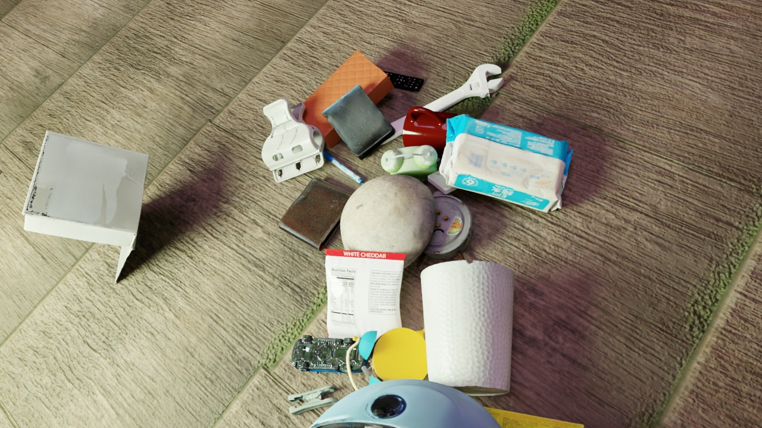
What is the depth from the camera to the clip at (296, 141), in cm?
102.6
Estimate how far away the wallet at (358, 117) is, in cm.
100.6
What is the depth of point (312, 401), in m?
0.804
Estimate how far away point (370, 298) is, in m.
0.817
